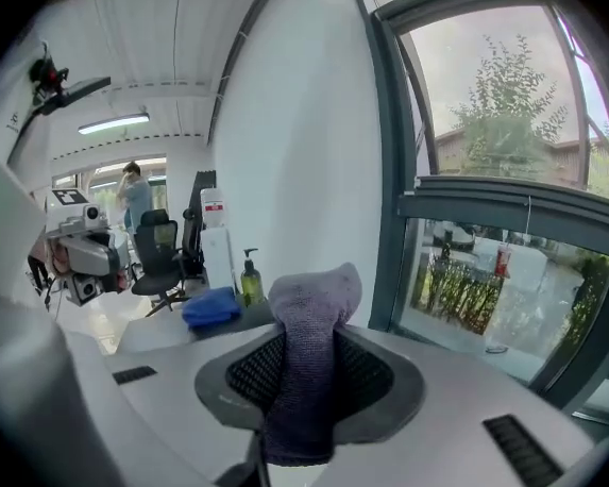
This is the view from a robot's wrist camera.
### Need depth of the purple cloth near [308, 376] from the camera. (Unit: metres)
about 0.092 m

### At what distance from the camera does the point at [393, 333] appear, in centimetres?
about 63.3 cm

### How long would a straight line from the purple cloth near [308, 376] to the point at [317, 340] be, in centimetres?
about 3.1 cm

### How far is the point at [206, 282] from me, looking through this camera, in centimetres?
about 206.5 cm

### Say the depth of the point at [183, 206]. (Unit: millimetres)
about 2826 mm

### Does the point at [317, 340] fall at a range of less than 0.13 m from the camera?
yes

